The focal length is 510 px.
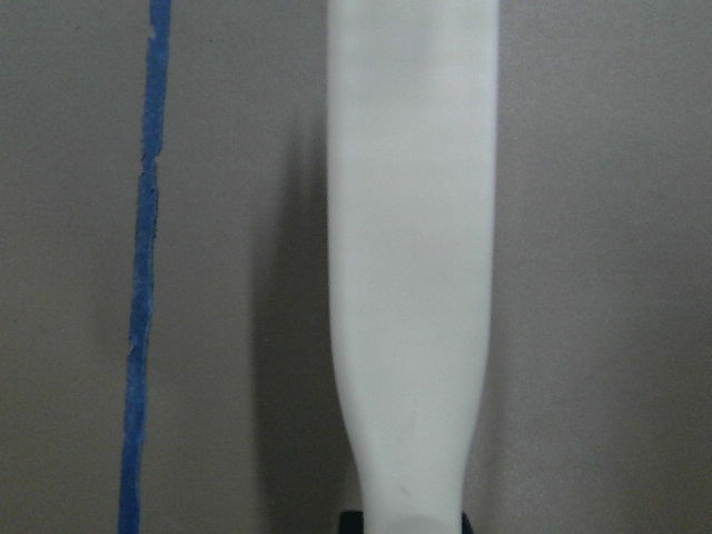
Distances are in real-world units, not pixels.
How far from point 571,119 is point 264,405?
0.193 m

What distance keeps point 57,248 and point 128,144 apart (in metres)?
0.058

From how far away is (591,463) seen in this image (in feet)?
0.764

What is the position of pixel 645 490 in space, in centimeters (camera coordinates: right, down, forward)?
(13.1, 10.2, 23.2)

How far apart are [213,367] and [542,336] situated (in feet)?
0.495

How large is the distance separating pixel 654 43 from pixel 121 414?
0.299m

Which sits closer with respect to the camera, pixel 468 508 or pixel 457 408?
pixel 457 408

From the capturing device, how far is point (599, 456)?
23.3 centimetres

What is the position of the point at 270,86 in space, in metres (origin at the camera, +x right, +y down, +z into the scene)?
(-0.040, -0.083, 0.239)

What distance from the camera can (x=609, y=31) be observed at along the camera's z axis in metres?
0.238

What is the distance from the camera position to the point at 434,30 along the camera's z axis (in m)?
0.111

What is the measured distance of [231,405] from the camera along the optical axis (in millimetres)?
234

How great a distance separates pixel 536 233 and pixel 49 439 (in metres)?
0.242

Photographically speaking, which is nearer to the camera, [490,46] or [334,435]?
[490,46]

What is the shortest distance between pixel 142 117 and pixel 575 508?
0.877 ft

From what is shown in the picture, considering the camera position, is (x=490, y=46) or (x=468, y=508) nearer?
(x=490, y=46)

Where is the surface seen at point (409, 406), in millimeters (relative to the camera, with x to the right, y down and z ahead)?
(11, 30, 111)

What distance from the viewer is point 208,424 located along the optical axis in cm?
23.4

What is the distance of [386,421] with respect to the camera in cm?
11.1

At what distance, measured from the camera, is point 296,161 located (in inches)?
9.34

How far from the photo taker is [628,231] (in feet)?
0.774
